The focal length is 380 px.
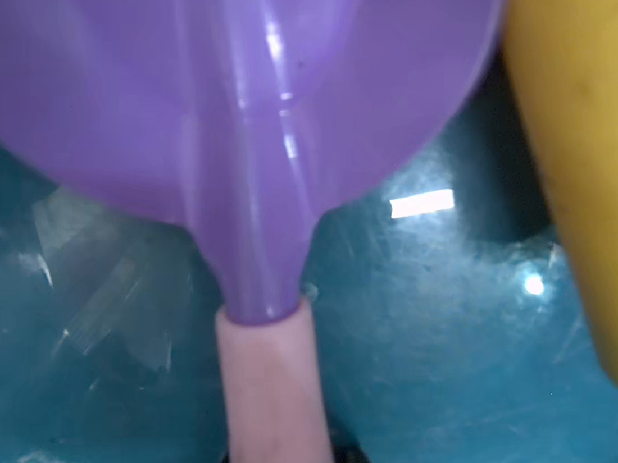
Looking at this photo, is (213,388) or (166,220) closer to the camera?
(166,220)

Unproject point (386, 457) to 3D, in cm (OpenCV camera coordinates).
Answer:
(2.0, 5.6, 10.1)

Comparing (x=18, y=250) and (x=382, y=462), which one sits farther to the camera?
(x=382, y=462)

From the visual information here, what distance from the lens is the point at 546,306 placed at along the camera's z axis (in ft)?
0.274

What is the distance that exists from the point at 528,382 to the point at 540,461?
0.089 feet

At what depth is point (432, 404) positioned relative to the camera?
9.4cm

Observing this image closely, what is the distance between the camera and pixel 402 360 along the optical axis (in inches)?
3.49

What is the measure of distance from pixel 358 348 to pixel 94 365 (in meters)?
0.061

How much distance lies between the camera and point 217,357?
0.287 feet

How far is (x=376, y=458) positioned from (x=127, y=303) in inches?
2.91

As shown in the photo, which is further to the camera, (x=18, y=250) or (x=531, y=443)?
(x=531, y=443)

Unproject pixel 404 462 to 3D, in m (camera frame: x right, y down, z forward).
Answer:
(0.025, 0.058, 0.102)

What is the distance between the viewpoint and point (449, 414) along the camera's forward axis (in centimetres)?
9.6

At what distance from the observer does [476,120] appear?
0.217 feet

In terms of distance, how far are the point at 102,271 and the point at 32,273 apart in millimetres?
14

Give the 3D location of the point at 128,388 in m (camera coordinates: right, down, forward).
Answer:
(-0.044, 0.035, 0.090)

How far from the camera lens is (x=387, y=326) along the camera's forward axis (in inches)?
3.34

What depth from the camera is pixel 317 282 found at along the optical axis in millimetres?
81

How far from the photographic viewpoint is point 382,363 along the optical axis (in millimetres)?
89

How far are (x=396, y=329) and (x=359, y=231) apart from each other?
0.025 metres
